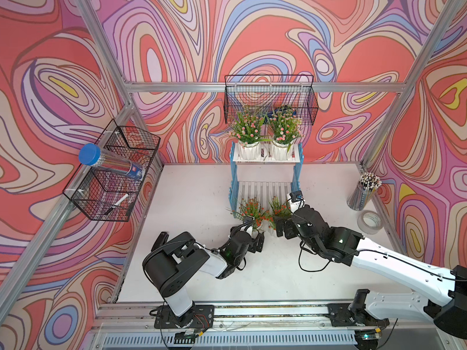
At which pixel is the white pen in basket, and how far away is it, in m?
(111, 208), 0.723 m
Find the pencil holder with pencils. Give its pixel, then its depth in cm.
(368, 183), 90.2 cm
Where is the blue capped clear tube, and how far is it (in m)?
(113, 162), 0.690 m
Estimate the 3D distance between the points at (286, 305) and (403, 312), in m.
0.376
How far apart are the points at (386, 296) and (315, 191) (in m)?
0.592
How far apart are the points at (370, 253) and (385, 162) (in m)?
0.778
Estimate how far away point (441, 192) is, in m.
0.758
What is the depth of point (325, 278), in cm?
83.6
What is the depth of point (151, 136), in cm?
86.5
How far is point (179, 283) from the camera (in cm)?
46.2
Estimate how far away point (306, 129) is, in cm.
110.6
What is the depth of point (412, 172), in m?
0.893
